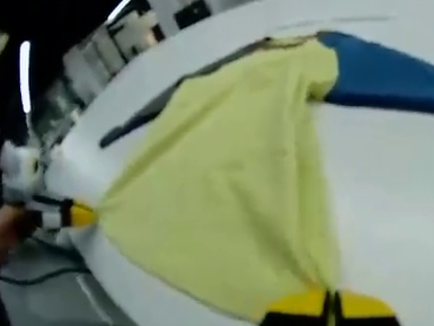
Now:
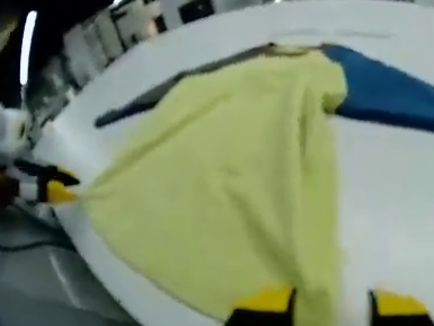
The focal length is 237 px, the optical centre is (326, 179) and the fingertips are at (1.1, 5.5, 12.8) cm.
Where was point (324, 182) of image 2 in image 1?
[320, 176]
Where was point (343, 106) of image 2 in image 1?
[336, 93]
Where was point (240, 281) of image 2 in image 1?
[247, 279]
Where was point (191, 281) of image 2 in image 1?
[202, 281]
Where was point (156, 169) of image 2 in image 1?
[162, 179]
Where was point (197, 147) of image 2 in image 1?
[200, 148]
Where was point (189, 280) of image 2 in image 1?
[200, 280]
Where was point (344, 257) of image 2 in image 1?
[340, 248]
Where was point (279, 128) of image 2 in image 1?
[276, 120]
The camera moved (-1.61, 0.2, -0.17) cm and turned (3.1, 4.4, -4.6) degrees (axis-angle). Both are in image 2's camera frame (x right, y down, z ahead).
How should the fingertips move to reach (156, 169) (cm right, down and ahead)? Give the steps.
In image 1: (162, 179)
Lens distortion: too large to triangulate
Depth by eye ≈ 21.8 cm
Right of the camera ≈ -19.3 cm
Down from the camera ≈ -1.1 cm
From the fingertips = (right, down, depth) − fingertips = (-19.3, -1.1, 21.8) − (1.1, 5.5, 12.8) = (-20.4, -6.6, 9.0) cm
Between the fingers? no
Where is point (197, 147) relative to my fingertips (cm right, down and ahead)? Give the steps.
In image 1: (200, 148)
Lens distortion: large, but it mostly cancels out here
Without the rotation = (200, 148) rotated by (-3.1, -4.4, 4.6) degrees = (179, 149)
Disparity in x = 179 − 197 = -18 px
Pixels from centre = 179 − 326 = -147 px
Depth = (focal length × move right − pixels from centre × move ahead) / disparity = (237 × (-1.61) − (-147) × (-0.17)) / (-18) = (-381.57 − 24.99) / (-18) = -406.56 / (-18) = 22.6 cm
Right of the camera ≈ -13.8 cm
Down from the camera ≈ -3.5 cm
From the fingertips = (right, down, depth) − fingertips = (-13.8, -3.5, 22.6) − (1.1, 5.5, 12.8) = (-14.9, -9.0, 9.8) cm
Between the fingers? no
